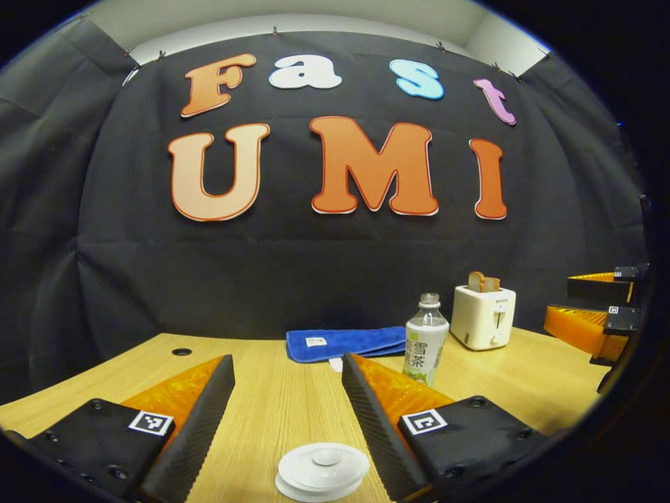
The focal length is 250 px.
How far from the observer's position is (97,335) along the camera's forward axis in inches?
18.94

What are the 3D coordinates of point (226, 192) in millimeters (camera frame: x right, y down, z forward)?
(-293, -188, 607)

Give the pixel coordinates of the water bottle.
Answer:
(425, 342)

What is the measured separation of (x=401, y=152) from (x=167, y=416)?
2.562 ft

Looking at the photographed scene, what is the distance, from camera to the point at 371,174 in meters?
0.663

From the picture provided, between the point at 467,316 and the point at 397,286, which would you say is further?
the point at 397,286

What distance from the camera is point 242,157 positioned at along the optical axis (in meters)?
0.601

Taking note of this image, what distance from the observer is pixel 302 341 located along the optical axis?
598mm

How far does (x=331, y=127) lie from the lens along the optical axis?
62.5cm

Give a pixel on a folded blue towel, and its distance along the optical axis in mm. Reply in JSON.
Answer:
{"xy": [344, 342], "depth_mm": 584}

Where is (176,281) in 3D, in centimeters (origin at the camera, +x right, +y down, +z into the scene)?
(-44.7, 9.9, 58.7)

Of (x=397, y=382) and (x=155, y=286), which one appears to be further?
(x=155, y=286)

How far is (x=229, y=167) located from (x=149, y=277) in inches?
17.32

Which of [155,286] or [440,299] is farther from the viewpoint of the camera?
[440,299]

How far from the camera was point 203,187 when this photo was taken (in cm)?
59.3

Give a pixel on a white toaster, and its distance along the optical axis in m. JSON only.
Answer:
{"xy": [484, 315], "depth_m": 0.479}

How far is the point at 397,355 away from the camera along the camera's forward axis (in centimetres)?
54.6

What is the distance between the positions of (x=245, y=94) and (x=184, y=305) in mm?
764

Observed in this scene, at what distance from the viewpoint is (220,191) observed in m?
0.604

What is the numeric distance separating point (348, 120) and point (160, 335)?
0.933m
